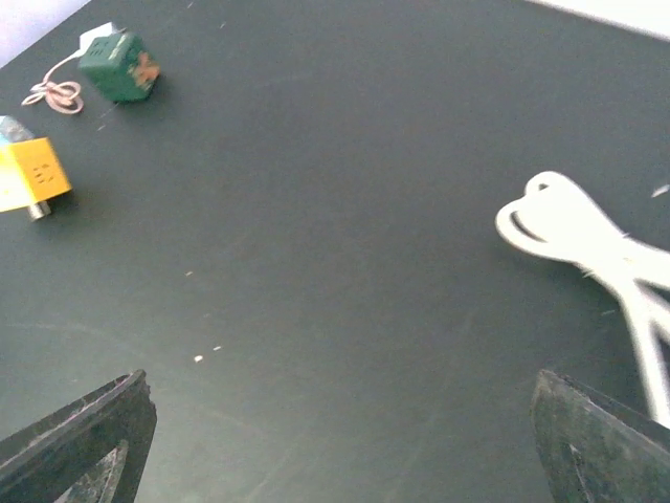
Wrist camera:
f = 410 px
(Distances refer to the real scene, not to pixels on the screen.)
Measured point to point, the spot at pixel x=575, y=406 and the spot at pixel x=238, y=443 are 26.3 cm apart.
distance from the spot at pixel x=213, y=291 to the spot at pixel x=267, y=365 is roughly 8.5 cm
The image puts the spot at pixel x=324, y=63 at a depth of 45.4 cm.
